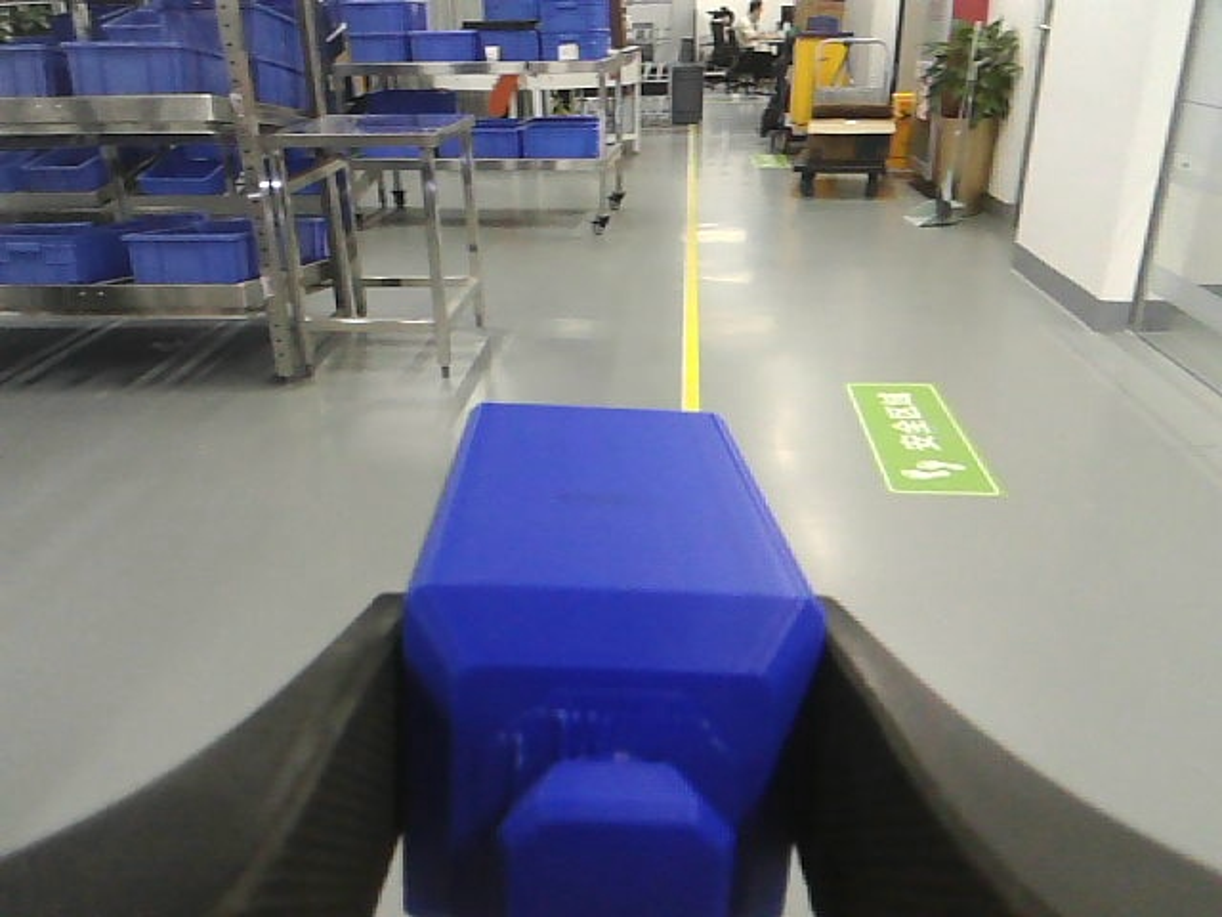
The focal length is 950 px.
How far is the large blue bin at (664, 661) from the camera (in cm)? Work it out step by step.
True size ≈ 4.5 cm
Edge pixels: (405, 661), (816, 661)
Size in the image = 816 - 405 = 411 px
Distance from the camera = focal length * true size / size in the image = 950 * 4.5 / 411 = 10.4 cm
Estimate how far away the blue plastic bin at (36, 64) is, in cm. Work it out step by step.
True size ≈ 13.3 cm
Edge pixels: (36, 44), (36, 94)
Size in the image = 94 - 44 = 50 px
Distance from the camera = focal length * true size / size in the image = 950 * 13.3 / 50 = 252.7 cm
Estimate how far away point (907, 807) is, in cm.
7.9
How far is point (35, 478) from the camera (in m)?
2.502
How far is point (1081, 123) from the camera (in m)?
3.587
